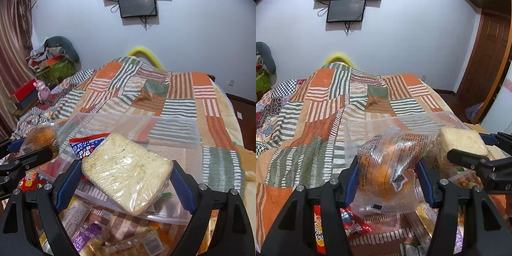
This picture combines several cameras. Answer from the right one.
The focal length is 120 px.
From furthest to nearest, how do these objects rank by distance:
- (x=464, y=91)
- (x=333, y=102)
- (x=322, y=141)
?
1. (x=464, y=91)
2. (x=333, y=102)
3. (x=322, y=141)

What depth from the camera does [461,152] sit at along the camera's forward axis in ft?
0.376

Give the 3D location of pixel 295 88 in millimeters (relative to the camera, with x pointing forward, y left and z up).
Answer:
(678, 649, 283)

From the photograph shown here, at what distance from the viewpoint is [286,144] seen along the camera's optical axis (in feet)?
0.900

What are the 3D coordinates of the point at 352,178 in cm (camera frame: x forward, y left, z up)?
(8.2, 2.3, -3.7)

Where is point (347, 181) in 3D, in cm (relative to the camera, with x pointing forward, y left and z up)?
(7.7, 2.6, -3.8)

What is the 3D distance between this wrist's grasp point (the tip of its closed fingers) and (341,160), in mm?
157

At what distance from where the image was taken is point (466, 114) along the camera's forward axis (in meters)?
1.524

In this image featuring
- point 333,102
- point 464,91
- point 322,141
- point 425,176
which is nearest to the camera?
point 425,176

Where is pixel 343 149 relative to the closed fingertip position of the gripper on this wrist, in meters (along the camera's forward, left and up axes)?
(0.141, 0.102, -0.017)

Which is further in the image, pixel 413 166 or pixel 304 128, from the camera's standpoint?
pixel 304 128

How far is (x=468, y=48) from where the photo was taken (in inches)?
56.29

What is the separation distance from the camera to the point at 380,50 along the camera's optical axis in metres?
1.285

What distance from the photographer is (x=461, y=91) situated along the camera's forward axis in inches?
74.64

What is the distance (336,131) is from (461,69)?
2427 mm

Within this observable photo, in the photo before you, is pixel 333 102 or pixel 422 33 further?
pixel 422 33

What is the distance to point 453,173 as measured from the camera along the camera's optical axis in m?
0.148

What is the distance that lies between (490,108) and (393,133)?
56.65 inches

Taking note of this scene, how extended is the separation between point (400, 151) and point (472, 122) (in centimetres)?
150.6

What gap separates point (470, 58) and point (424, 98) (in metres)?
2.000

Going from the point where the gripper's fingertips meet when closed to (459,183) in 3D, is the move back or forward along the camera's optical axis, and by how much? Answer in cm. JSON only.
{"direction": "forward", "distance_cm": 6.6}

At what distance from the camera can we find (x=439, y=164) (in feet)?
0.482

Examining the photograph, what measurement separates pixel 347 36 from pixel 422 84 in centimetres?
109.5

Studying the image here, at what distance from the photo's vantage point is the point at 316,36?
0.906 meters

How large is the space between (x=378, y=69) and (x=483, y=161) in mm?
1609

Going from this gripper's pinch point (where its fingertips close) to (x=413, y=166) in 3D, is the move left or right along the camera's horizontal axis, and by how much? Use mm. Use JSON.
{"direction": "right", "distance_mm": 19}
